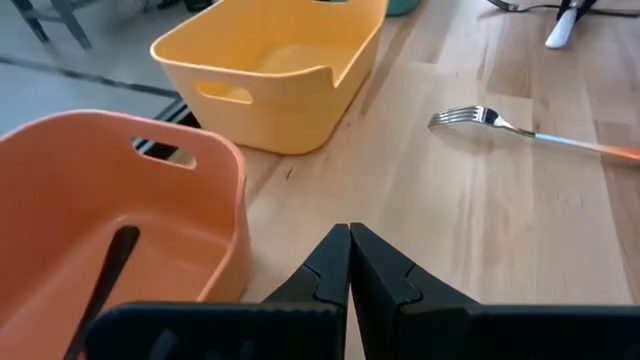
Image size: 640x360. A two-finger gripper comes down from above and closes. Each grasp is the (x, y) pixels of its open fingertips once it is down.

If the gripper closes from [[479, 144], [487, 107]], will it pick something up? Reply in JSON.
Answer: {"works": true}

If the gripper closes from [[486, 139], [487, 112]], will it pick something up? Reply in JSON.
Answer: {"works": true}

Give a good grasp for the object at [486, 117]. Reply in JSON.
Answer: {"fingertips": [[481, 150], [496, 105]]}

